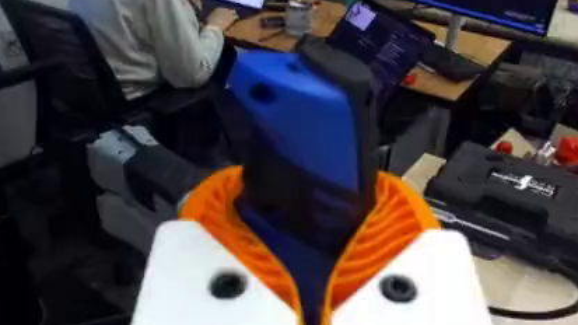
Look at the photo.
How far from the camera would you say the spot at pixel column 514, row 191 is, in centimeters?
Around 71.2 cm.

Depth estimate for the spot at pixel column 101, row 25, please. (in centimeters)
About 146.9 cm.

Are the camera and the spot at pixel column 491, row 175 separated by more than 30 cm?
Yes

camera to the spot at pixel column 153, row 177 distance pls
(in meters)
Somewhere near 0.478 m.

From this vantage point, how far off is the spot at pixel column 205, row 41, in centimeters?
The camera is 159.5 cm from the spot at pixel column 205, row 41.

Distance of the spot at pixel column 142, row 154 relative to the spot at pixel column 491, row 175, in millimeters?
499 mm

